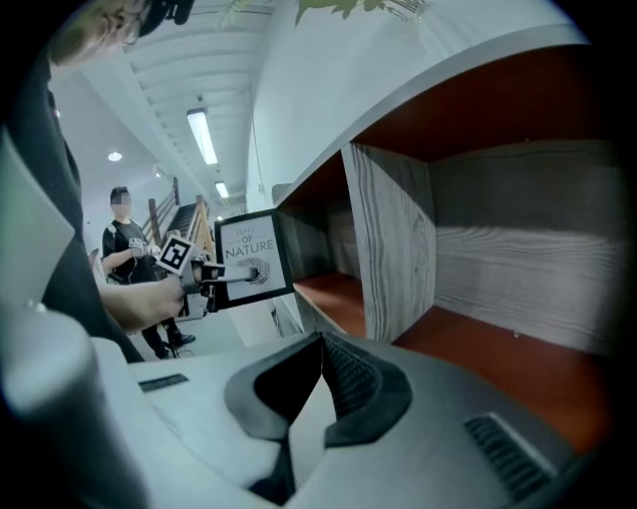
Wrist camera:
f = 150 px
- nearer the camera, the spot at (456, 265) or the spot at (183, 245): The spot at (456, 265).
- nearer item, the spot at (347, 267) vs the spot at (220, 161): The spot at (347, 267).
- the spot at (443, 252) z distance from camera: 16.5 cm.
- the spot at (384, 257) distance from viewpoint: 12.6 cm.
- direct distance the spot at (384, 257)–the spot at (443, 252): 11.4 cm.
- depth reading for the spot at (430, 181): 15.5 cm.
